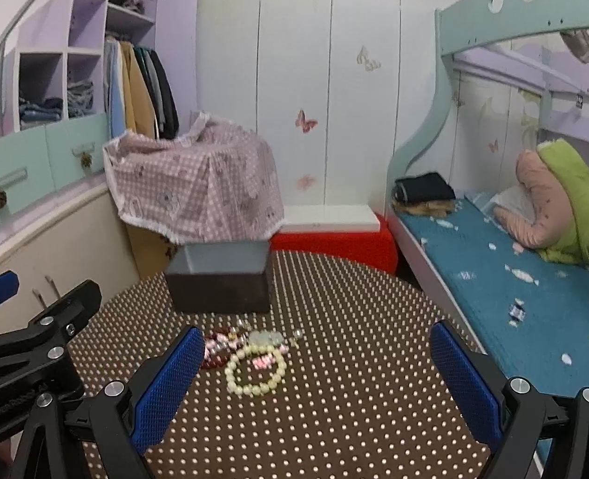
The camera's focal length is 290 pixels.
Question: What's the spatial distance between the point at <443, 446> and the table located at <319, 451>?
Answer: 118mm

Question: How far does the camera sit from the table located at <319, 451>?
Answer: 206mm

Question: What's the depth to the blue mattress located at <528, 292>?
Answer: 789mm

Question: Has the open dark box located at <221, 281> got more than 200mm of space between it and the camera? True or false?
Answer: true

